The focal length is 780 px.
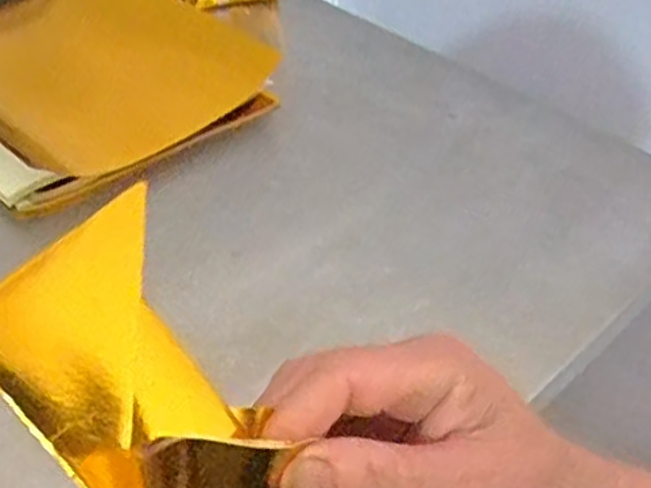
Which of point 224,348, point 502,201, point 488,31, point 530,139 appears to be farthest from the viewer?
point 488,31

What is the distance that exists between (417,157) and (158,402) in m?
0.350

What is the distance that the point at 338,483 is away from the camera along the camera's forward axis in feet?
0.765

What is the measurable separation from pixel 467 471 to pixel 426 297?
0.667 feet

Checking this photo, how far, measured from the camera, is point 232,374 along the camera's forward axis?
1.309 feet

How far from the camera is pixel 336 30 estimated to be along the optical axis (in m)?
0.682

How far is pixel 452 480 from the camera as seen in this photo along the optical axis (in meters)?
0.242

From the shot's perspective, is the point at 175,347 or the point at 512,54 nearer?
the point at 175,347

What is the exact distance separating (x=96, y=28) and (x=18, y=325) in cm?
44.1

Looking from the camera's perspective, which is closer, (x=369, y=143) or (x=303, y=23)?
(x=369, y=143)

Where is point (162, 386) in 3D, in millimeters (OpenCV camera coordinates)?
(-49, 43, 233)

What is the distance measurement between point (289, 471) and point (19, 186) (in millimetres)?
297

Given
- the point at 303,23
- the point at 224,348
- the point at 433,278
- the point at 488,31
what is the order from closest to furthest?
the point at 224,348 → the point at 433,278 → the point at 303,23 → the point at 488,31

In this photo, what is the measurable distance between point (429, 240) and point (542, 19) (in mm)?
501

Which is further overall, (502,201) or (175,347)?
(502,201)

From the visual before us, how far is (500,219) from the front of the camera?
493 millimetres

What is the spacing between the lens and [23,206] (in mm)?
470

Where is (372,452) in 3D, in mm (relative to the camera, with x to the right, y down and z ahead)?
(14, 64, 237)

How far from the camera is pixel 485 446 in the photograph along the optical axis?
249 mm

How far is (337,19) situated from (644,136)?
43.6 cm

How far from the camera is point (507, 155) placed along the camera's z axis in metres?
0.544

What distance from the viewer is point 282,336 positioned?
41.9 cm

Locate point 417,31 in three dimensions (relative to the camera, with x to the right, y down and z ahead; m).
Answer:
(0.122, -0.284, 1.052)
